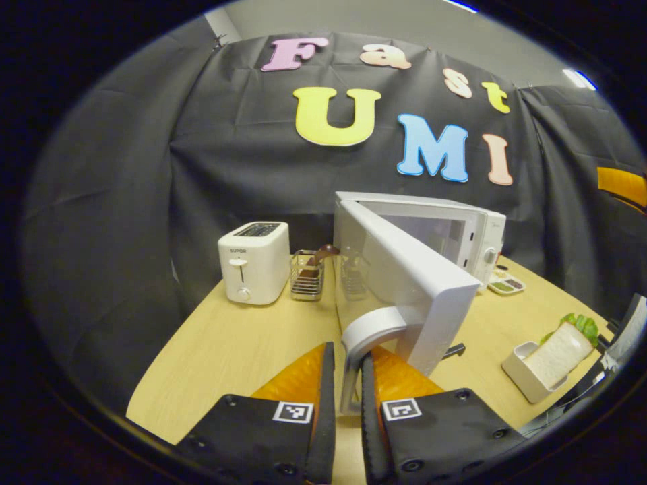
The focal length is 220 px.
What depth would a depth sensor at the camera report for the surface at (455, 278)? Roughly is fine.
0.10m
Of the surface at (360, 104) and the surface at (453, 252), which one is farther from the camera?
the surface at (360, 104)
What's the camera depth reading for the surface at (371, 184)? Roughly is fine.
0.79m
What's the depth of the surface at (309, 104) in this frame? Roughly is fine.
0.68m
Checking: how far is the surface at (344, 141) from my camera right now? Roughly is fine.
0.73m
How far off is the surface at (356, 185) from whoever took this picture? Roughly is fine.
0.79m
